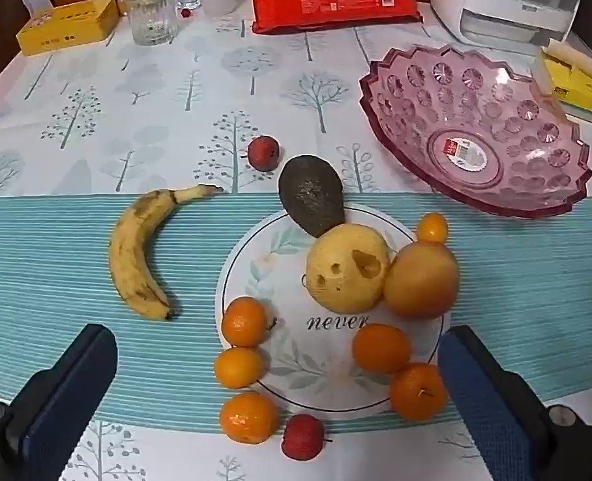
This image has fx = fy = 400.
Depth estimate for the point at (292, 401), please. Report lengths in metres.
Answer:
0.293 m
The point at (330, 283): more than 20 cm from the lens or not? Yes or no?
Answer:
Yes
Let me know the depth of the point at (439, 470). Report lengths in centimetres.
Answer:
26.3 cm
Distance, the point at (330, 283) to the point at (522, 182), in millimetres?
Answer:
277 mm
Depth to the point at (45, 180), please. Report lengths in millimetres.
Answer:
402 mm
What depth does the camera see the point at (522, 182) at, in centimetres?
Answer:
40.4 cm
